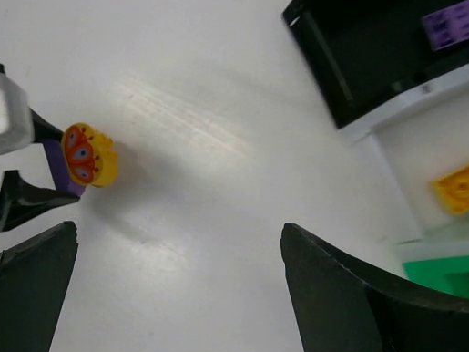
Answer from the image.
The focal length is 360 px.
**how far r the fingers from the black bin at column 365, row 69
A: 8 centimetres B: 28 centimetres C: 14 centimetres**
B: 28 centimetres

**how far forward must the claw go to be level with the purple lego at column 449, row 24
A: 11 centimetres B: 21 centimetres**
B: 21 centimetres

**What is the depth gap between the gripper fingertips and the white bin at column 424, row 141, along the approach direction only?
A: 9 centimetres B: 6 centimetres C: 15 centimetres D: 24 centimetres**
C: 15 centimetres

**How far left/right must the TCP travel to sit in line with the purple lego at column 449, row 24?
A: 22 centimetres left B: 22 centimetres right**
B: 22 centimetres right

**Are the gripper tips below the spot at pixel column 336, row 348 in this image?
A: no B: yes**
A: no

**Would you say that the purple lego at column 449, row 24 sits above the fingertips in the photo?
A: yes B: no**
A: yes

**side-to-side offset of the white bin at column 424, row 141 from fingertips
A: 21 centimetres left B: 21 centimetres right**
B: 21 centimetres right

